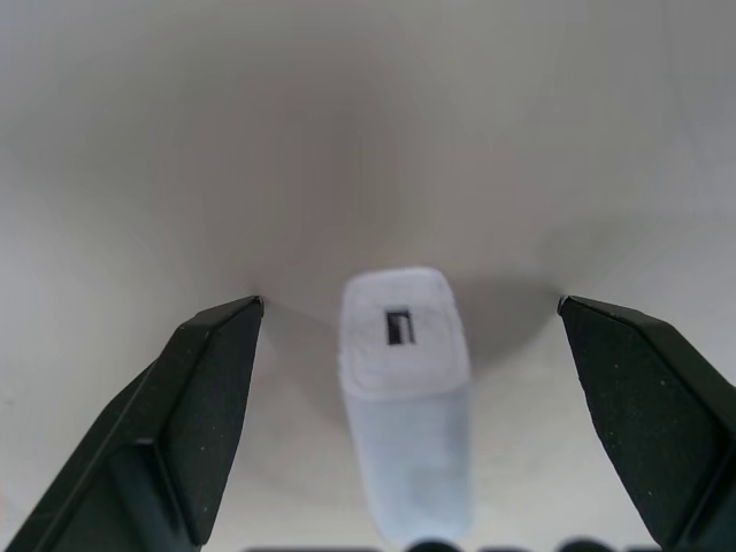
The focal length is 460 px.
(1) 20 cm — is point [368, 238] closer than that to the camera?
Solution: yes
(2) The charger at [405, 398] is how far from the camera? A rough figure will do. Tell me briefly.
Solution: Seen from the camera, the charger at [405, 398] lies at a depth of 8 cm.
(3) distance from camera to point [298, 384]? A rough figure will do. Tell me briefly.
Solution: Point [298, 384] has a depth from the camera of 11 cm.
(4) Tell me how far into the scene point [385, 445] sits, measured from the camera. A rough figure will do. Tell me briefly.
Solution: The z-distance from the camera to point [385, 445] is 8 cm.
